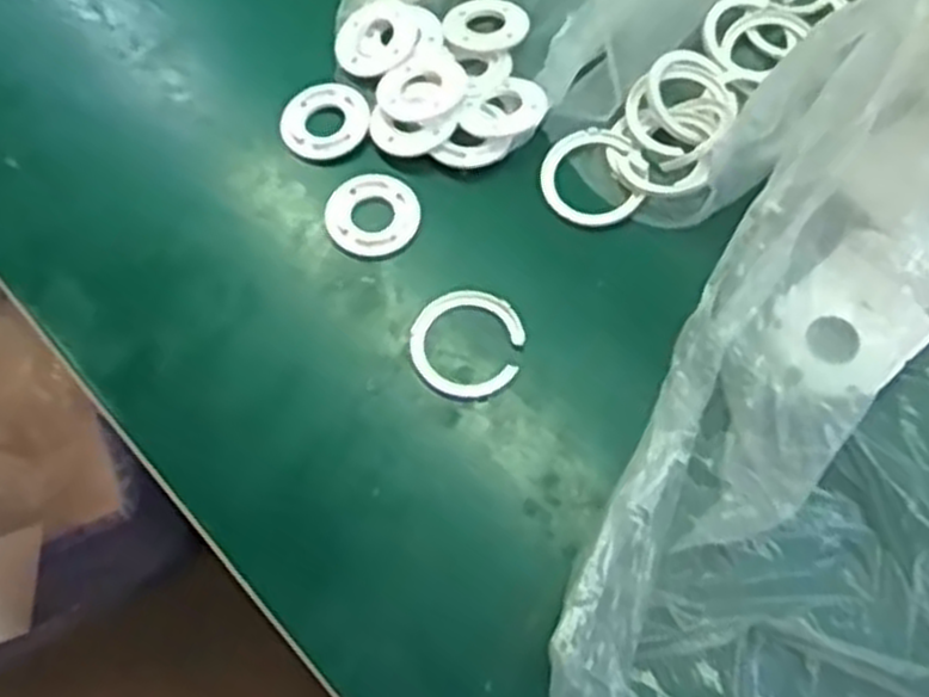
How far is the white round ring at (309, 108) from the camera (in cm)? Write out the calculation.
Edge pixels: (279, 122), (369, 122)
True size ≈ 4.5 cm
Size in pixels = 369 - 279 = 90 px
Focal length ≈ 960 px
Distance from the camera = focal length * true size / size in pixels = 960 * 4.5 / 90 = 48.0 cm
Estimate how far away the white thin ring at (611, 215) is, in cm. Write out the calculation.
Edge pixels: (542, 195), (644, 195)
True size ≈ 5.0 cm
Size in pixels = 644 - 542 = 102 px
Distance from the camera = focal length * true size / size in pixels = 960 * 5.0 / 102 = 47.1 cm
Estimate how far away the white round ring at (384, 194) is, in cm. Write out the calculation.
Edge pixels: (323, 216), (421, 216)
True size ≈ 4.7 cm
Size in pixels = 421 - 323 = 98 px
Distance from the camera = focal length * true size / size in pixels = 960 * 4.7 / 98 = 46.0 cm
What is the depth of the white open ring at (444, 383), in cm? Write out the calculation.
Edge pixels: (408, 345), (524, 345)
True size ≈ 5.3 cm
Size in pixels = 524 - 408 = 116 px
Distance from the camera = focal length * true size / size in pixels = 960 * 5.3 / 116 = 43.9 cm
